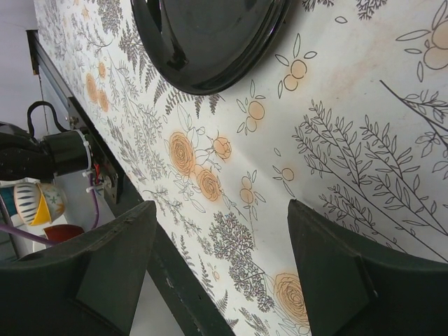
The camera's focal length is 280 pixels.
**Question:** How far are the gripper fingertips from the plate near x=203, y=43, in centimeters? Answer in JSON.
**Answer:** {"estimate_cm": 10.2}

